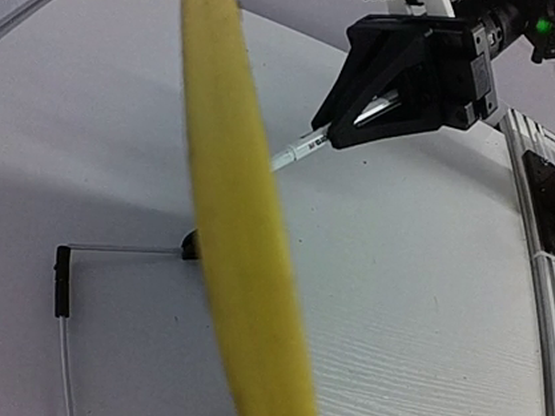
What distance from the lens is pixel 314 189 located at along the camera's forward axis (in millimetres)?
454

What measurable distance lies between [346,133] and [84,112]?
0.290 metres

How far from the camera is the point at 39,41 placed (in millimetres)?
460

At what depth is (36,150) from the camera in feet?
1.227

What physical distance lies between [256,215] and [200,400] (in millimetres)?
279

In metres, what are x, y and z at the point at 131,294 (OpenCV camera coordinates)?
(-0.111, 0.065, 0.328)

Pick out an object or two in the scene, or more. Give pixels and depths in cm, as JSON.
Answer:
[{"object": "whiteboard", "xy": [139, 352], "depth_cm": 30.3}]

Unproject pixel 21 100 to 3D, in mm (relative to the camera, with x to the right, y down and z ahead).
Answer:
(-260, -109, 402)

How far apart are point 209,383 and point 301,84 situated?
386mm

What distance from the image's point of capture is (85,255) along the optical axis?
333mm

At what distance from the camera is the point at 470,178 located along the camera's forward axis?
0.557m

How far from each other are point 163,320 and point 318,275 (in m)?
0.142

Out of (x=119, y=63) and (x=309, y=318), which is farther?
(x=119, y=63)

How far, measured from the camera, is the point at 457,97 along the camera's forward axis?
0.854ft

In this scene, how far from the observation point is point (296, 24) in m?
0.655

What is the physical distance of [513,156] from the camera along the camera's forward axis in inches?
24.74

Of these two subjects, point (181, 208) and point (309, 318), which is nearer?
point (309, 318)

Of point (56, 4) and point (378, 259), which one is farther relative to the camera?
point (56, 4)
